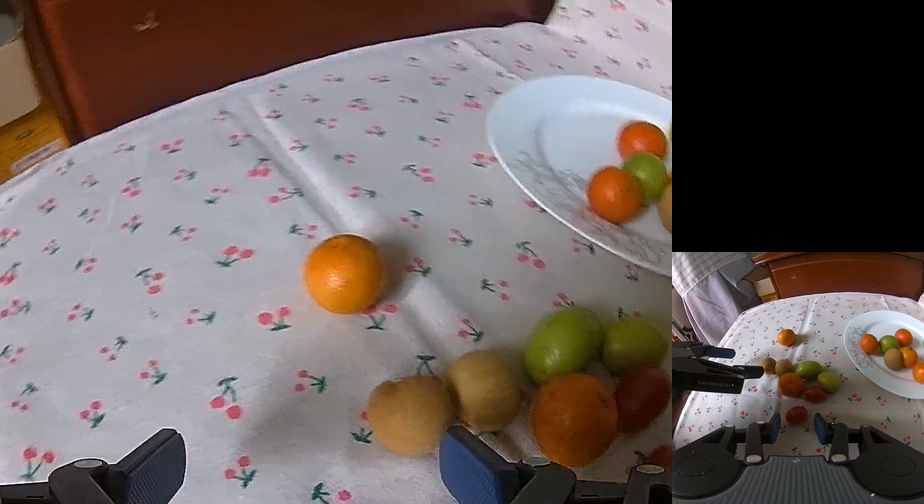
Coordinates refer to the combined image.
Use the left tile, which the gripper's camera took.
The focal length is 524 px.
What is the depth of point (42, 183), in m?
0.296
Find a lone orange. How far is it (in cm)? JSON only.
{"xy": [346, 273], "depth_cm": 20.3}
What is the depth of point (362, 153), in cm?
29.0
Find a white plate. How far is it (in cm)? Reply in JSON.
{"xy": [545, 122], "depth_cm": 29.7}
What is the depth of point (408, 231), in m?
0.247
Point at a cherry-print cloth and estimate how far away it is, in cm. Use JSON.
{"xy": [146, 276], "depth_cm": 24.3}
